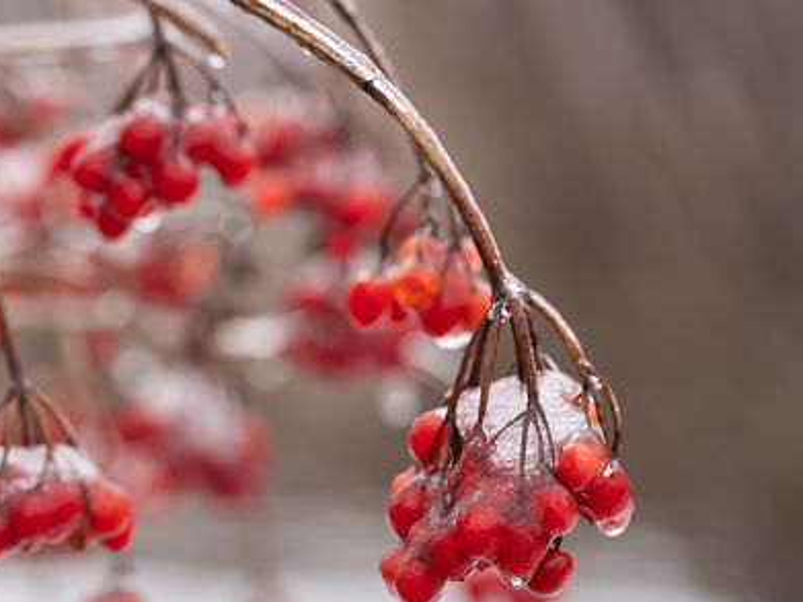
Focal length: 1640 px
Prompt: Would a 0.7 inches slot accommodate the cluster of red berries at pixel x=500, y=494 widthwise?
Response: no

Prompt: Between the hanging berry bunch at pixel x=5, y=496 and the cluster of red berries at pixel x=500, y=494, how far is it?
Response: 3.8 inches

